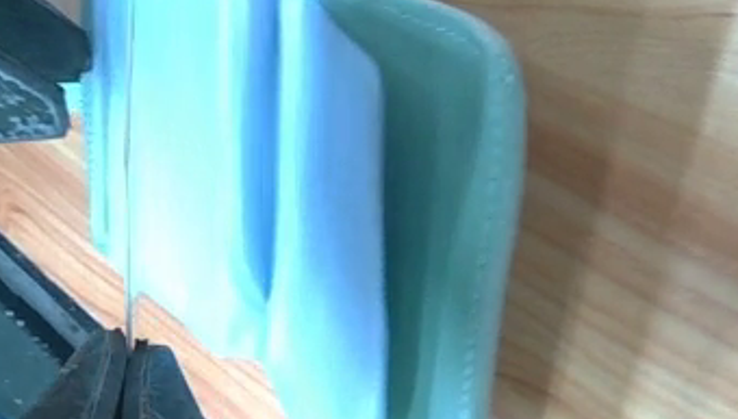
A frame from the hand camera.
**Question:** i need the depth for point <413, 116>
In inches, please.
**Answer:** 6.9 inches.

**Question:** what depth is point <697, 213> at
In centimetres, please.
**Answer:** 15.9 centimetres.

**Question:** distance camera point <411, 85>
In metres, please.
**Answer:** 0.175 metres.

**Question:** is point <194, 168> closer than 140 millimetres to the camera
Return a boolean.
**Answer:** False

